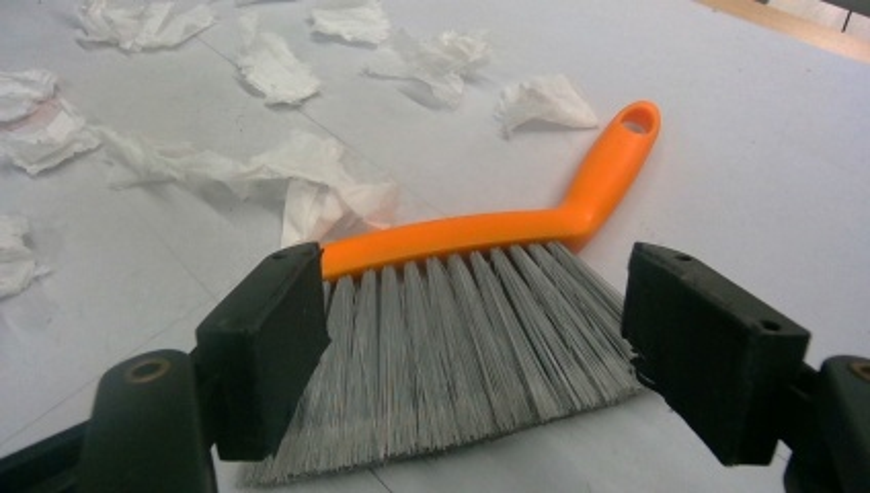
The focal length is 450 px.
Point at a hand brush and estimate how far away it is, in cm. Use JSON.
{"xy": [479, 350], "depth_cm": 14.4}
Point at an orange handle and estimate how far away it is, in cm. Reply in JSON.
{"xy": [569, 222], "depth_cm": 17.5}
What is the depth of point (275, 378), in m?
0.072
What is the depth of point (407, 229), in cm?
16.7
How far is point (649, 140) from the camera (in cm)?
21.5
